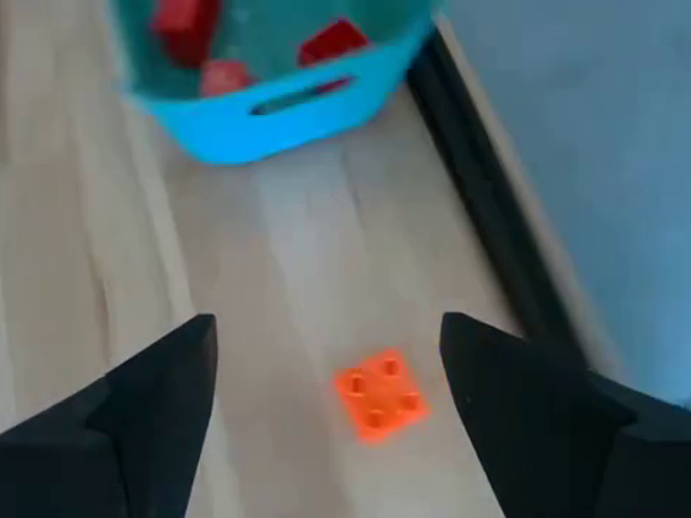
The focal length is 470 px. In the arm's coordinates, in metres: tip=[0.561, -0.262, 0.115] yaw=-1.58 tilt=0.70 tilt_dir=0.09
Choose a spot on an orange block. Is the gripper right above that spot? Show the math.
Orange block: at (376, 386)
Going straight down, the gripper lands at: (332, 378)
Error right in the picture ≈ 0.018 m
Error up in the picture ≈ -0.005 m
Picture right, in the arm's axes = (cos(yaw), sin(yaw)) = (cos(-1.58), sin(-1.58)) = (-0.009, -1.000)
Picture up, in the arm's axes = (-sin(yaw), cos(yaw)) = (1.000, -0.009)
Move = error right × picture right + error up × picture up = 0.018 × (-0.009, -1.000) + (-0.005) × (1.000, -0.009) = (-0.005, -0.018) m
Goal = tip + move = (0.561, -0.262) + (-0.005, -0.018) = (0.556, -0.280) m
Distance to move = √((-0.005)² + (-0.018)²) = 0.019 m
Lined up (within 0.02 m)? 0.019 < 0.02, so yes
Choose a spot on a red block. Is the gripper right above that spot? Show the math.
Red block: at (184, 22)
Going straight down, the gripper lands at: (332, 378)
Error right in the picture ≈ -0.076 m
Error up in the picture ≈ 0.184 m
Picture right, in the arm's axes = (cos(yaw), sin(yaw)) = (cos(-1.58), sin(-1.58)) = (-0.009, -1.000)
Picture up, in the arm's axes = (-sin(yaw), cos(yaw)) = (1.000, -0.009)
Move = error right × picture right + error up × picture up = -0.076 × (-0.009, -1.000) + 0.184 × (1.000, -0.009) = (0.185, 0.074) m
Goal = tip + move = (0.561, -0.262) + (0.185, 0.074) = (0.746, -0.188) m
Distance to move = √(0.185² + 0.074²) = 0.199 m
Lined up (within 0.02 m)? 0.199 ≥ 0.02, so no
